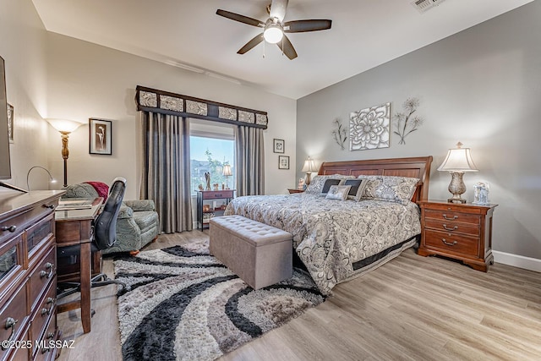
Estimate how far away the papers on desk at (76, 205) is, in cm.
216.8
